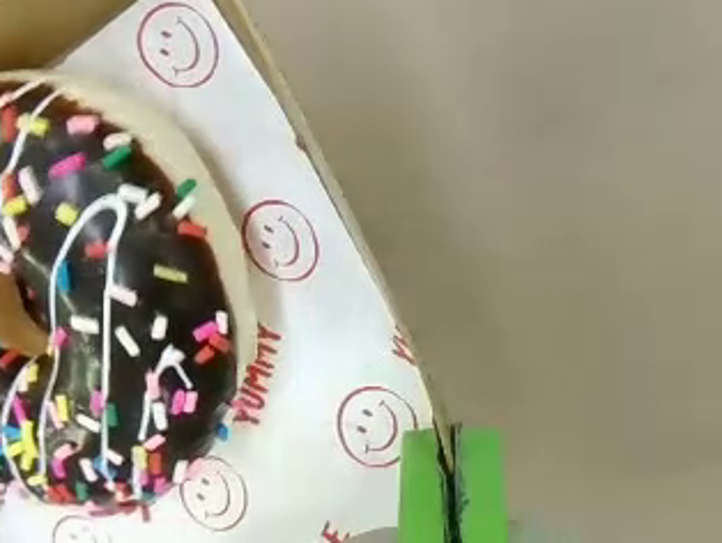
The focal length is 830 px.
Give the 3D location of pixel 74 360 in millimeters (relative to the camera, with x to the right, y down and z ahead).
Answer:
(-54, 17, 151)

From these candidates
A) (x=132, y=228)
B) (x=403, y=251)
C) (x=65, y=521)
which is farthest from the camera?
(x=403, y=251)

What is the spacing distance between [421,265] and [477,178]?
0.039 m

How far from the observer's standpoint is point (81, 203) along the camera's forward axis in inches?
5.61

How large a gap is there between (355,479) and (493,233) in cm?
15.9

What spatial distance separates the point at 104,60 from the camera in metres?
0.163

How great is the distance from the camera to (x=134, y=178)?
0.143m

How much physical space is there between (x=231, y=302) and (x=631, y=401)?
8.56 inches

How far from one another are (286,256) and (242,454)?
0.144ft

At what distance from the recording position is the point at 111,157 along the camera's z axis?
5.61 inches

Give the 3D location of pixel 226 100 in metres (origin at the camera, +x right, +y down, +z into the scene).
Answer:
(-0.027, -0.033, 0.159)

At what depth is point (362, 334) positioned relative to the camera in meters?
0.158

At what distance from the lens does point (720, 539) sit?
335mm

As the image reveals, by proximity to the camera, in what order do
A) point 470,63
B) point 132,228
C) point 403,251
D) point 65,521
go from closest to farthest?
point 132,228
point 65,521
point 470,63
point 403,251

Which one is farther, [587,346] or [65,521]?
[587,346]

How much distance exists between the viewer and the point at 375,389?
0.160m

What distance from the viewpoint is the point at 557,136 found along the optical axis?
29.0 cm

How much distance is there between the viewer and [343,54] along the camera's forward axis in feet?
0.953

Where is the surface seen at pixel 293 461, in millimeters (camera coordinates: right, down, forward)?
(-14, 39, 167)

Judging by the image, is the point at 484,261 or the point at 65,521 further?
the point at 484,261

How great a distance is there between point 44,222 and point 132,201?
0.059 feet

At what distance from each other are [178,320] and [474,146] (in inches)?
6.83

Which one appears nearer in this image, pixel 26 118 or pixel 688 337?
pixel 26 118
